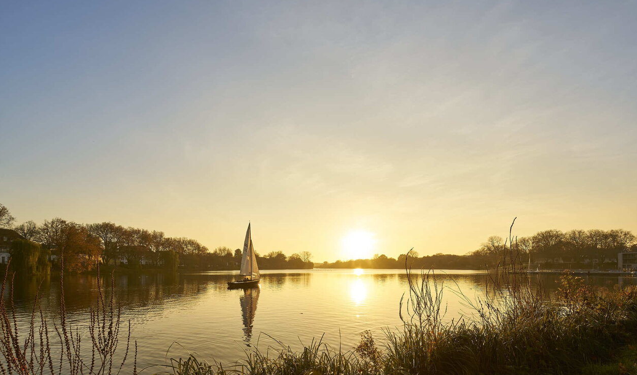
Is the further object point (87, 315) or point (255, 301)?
point (255, 301)

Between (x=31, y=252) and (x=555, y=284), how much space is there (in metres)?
84.3

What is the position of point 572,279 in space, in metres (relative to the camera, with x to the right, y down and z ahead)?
(8.94, 3.25, 14.27)

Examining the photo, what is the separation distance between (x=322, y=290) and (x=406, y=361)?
52.7m

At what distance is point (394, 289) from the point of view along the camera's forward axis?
6262cm

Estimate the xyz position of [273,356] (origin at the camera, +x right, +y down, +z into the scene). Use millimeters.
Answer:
(-1927, 7288, 17384)

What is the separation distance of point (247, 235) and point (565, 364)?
5281 centimetres

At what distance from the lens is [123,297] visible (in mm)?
43476

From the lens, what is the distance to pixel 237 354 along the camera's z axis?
63.3 feet

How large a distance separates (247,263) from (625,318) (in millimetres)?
53263

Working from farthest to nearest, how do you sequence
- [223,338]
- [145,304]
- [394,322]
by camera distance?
1. [145,304]
2. [394,322]
3. [223,338]

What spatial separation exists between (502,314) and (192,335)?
732 inches

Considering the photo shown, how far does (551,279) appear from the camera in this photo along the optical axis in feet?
258

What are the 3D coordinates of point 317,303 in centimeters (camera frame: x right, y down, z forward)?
(-11, 1207, 4205)

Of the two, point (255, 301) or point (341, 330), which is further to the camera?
point (255, 301)

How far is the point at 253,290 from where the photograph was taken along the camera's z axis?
182 feet

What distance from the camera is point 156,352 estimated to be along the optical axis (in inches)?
764

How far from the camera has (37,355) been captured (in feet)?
51.7

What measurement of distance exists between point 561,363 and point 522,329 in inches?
37.9

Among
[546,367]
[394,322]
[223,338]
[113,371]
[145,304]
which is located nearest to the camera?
[546,367]

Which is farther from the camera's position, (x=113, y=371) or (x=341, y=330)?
(x=341, y=330)

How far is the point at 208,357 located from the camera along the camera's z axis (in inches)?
723

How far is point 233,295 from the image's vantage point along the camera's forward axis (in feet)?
162
